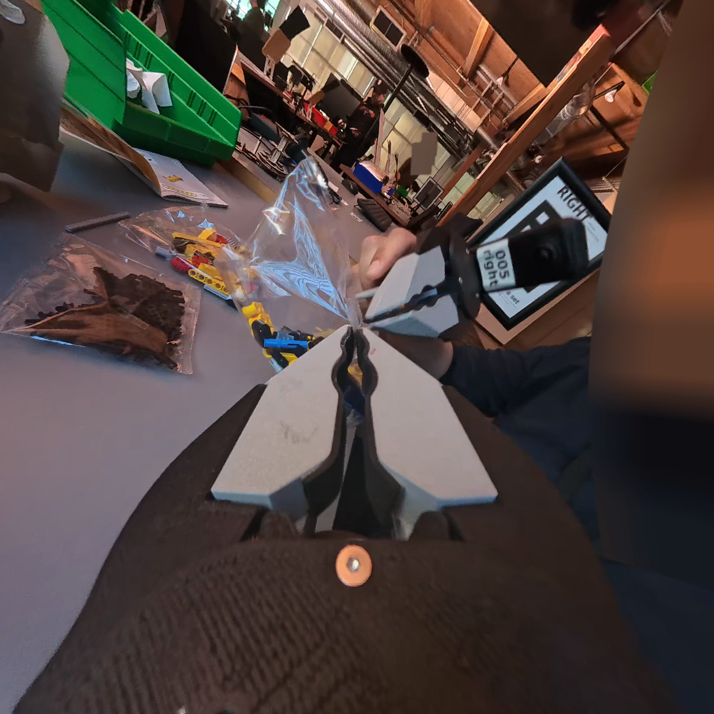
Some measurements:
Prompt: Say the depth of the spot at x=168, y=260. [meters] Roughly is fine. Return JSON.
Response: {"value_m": 0.29}

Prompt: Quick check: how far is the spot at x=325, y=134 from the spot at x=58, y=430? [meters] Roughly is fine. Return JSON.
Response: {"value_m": 5.61}

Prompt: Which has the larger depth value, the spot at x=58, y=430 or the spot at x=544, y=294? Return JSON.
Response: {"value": "spot at x=544, y=294"}

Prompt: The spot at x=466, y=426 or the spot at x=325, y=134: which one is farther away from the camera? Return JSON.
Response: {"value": "spot at x=325, y=134"}

